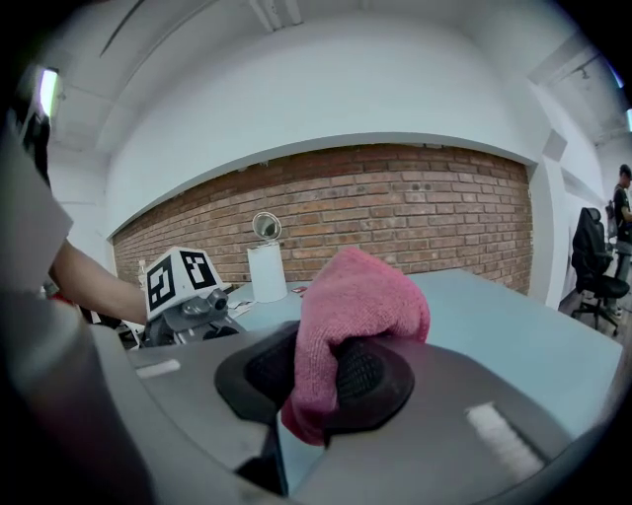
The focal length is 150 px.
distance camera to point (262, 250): 52.8cm
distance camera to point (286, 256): 78.4cm
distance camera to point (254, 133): 61.2cm
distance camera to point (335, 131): 55.7cm
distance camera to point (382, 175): 67.1cm
